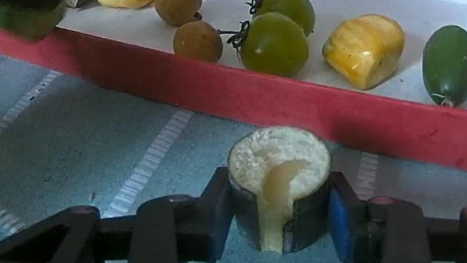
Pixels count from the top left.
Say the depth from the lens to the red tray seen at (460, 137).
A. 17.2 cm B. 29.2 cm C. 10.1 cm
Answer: A
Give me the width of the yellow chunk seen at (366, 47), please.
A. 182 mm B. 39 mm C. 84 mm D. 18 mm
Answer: B
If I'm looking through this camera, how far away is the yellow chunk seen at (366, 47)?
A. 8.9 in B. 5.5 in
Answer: A
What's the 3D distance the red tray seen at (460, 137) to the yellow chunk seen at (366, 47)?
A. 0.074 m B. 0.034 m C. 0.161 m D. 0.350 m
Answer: A
